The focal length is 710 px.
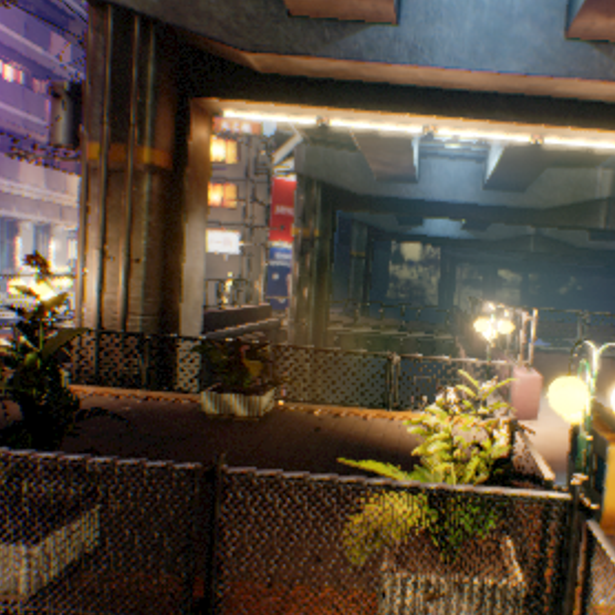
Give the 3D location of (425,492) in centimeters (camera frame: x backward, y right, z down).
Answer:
(-468, 83, 126)

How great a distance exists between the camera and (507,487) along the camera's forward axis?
502cm

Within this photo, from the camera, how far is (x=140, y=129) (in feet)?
51.0

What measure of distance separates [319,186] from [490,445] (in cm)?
3227

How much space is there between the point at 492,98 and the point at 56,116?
37.3 feet

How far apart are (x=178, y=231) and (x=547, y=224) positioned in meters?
25.0

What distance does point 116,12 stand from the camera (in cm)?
1534

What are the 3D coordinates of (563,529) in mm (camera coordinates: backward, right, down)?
(-4539, 1755, 1522)

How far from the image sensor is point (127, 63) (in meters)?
15.5

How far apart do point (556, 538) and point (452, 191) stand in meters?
32.2

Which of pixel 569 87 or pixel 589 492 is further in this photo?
pixel 569 87

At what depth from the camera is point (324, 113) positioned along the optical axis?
16.2 meters

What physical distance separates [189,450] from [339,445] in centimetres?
223

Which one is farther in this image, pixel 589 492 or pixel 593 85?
pixel 593 85

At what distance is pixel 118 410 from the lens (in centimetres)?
1288

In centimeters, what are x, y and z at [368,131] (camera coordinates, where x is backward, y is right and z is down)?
(-2467, 229, -601)

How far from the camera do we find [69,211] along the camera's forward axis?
130 ft

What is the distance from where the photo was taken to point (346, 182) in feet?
119

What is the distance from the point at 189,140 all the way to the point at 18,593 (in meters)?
12.1

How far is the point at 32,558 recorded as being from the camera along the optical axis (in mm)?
5176
